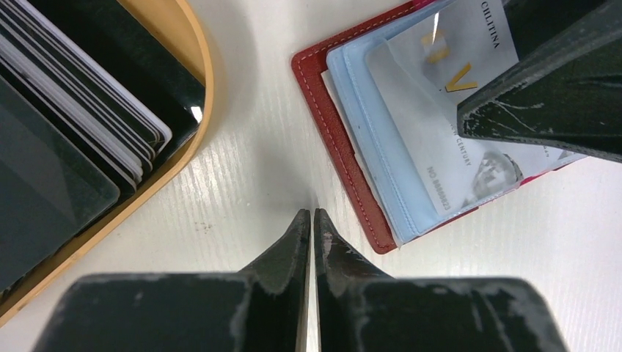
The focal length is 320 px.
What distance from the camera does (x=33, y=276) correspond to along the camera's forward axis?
105mm

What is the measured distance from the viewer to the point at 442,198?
14.5 cm

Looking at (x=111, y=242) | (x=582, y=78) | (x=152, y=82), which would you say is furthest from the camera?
(x=111, y=242)

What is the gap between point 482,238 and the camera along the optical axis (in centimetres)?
17.0

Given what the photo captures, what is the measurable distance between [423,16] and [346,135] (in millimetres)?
57

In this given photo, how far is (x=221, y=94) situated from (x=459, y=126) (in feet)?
0.314

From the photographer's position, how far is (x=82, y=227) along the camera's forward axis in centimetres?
10.2

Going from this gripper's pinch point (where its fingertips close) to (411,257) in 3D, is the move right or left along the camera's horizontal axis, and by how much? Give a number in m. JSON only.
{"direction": "right", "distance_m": 0.053}

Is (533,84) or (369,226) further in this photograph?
(369,226)

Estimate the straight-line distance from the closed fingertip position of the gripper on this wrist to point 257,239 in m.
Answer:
0.029

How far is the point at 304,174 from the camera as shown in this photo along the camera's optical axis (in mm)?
148

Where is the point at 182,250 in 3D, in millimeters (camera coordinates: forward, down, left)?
(150, 35, 64)

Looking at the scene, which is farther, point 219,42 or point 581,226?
point 581,226

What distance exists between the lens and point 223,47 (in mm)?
130

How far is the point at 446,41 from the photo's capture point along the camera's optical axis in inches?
4.95

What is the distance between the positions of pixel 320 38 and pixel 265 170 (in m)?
0.062

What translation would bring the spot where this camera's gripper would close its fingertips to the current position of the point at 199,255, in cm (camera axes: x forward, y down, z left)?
(0.3, 1.9, 5.4)

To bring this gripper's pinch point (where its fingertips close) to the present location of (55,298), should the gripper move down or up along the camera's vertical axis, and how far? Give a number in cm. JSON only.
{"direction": "down", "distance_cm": 3.9}

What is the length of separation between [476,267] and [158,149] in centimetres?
16.8

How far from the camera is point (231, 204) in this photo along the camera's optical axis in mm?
147

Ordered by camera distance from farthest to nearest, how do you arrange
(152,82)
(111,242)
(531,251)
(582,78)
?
(531,251) → (111,242) → (152,82) → (582,78)

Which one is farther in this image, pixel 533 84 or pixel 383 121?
pixel 383 121

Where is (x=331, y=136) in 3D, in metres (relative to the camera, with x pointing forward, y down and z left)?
(0.143, -0.018, -0.007)

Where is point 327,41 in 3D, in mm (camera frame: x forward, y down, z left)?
(133, -57, -5)

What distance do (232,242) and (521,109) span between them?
0.128 m

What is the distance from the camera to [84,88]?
10.0 cm
